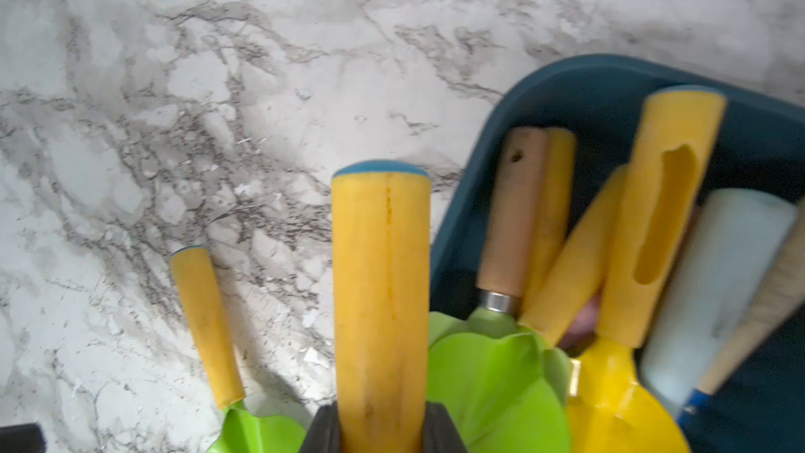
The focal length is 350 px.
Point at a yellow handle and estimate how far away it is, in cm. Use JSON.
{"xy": [191, 266], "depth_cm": 23.2}
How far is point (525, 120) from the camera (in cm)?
18.1
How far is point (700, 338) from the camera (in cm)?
14.4
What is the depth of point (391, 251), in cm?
7.2
